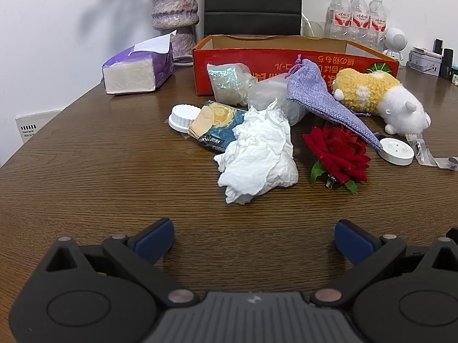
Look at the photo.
### Suppose someone stood far beyond both objects, looking straight back toward the camera. Which would be farther from them, the red fabric rose located at [337, 153] or the yellow-and-white plush toy?
The red fabric rose

### A mislabeled point sits on the white ribbed cap located at [182, 116] although it was supposed to mark the crumpled white tissue. Is the mistake an offset to the right or left?
Left

### To keep a napkin apart from the white round disc, which side of the photo, right or left, should it be placed on?
Left

### Is this statement true or false: the blue printed packet located at [216, 126] is not to the right of the white round disc?
True

### Which of the yellow-and-white plush toy or the red fabric rose located at [337, 153] has the larger y coordinate if y increases upward in the image?
The yellow-and-white plush toy

### If the image is read out row by row starting from the top, is the red fabric rose located at [337, 153] reached after the yellow-and-white plush toy?
Yes

